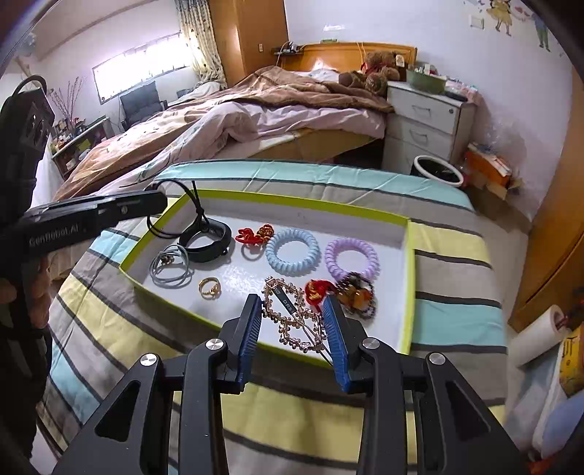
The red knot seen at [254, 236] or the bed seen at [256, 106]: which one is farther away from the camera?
bed
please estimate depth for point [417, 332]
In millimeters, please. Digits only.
156
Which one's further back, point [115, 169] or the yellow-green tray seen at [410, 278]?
point [115, 169]
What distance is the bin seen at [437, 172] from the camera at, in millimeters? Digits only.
849
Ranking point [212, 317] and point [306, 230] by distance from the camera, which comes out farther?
point [306, 230]
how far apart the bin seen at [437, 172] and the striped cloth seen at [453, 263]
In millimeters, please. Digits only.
907
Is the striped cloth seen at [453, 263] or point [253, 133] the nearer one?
striped cloth seen at [453, 263]
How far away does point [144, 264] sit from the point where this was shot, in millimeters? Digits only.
229
